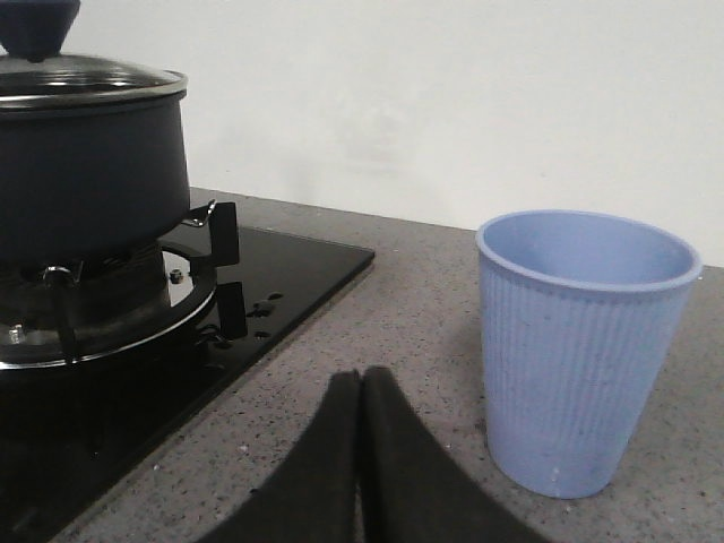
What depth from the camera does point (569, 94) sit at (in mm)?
462

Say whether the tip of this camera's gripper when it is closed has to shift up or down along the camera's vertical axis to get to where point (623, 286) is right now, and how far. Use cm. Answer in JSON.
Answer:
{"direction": "up", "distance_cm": 2.3}

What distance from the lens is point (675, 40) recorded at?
1.381 ft

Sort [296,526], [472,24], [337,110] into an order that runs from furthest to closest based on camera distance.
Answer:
1. [337,110]
2. [472,24]
3. [296,526]

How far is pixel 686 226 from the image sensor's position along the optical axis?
0.457m

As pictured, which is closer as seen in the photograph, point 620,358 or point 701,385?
point 620,358

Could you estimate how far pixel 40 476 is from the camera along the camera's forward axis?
241mm

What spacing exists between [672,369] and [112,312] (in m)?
0.337

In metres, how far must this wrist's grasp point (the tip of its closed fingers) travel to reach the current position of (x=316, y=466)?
0.041

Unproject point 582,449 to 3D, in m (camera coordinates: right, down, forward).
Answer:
(0.085, 0.075, 0.220)

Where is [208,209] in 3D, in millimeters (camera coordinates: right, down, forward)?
(-112, -36, 396)

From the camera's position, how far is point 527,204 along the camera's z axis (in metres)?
0.506

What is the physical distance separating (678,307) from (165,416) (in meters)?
0.232

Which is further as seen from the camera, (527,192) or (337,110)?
(337,110)

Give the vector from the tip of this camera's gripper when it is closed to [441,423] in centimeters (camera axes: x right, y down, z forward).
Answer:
(3.8, 5.1, 16.3)

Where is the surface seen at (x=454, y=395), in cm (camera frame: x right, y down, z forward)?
(4.8, 7.4, 30.2)

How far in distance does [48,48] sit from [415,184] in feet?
1.063

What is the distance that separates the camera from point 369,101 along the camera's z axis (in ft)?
1.750

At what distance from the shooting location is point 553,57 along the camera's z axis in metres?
0.458

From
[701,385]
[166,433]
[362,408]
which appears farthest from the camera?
[701,385]

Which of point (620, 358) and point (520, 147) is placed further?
point (520, 147)

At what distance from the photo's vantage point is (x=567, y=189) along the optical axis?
48.7 centimetres

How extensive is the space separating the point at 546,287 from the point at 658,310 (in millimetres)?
37

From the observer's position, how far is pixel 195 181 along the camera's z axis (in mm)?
653

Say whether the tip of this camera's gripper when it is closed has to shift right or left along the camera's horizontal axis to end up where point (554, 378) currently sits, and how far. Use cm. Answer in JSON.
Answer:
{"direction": "right", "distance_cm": 6.9}

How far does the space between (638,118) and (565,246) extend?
25.1cm

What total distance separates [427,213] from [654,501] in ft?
1.160
